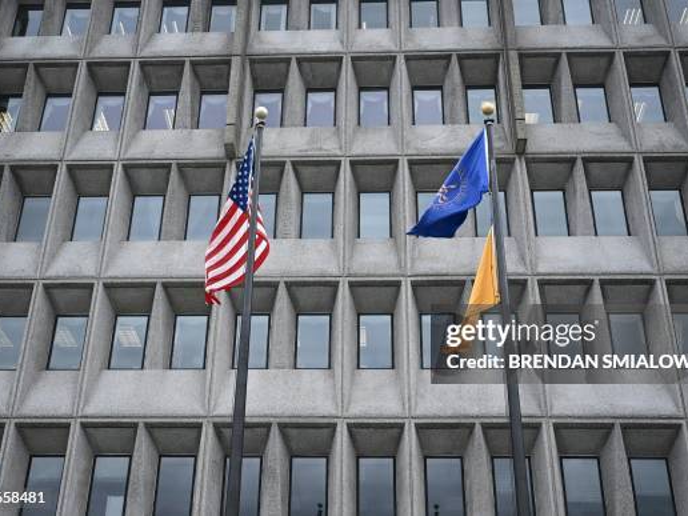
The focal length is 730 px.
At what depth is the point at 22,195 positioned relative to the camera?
24952 millimetres

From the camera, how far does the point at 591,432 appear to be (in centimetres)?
2005

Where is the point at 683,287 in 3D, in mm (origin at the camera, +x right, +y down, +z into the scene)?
(9978, 863, 21431)

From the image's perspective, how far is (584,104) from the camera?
25.3 m

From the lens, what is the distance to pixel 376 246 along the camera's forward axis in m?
22.7

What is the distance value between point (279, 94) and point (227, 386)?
10.9 metres

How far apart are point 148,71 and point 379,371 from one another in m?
13.4

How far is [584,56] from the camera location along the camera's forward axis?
24.8 meters

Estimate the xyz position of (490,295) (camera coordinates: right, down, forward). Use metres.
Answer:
(2.88, 0.74, 14.45)

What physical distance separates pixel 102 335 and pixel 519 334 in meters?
12.4

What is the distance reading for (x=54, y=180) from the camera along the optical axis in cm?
2429

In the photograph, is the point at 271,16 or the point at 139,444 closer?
the point at 139,444

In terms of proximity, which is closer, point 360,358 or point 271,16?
point 360,358

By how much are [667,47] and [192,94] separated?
53.2 ft

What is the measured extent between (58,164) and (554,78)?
16974 millimetres

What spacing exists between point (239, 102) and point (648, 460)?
1668cm

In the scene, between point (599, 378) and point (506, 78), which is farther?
point (506, 78)

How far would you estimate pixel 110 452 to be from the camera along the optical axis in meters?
21.3

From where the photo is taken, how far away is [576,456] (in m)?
20.7

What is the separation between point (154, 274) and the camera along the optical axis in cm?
2244

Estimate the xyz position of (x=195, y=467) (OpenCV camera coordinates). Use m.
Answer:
(-4.26, 6.00, 21.14)
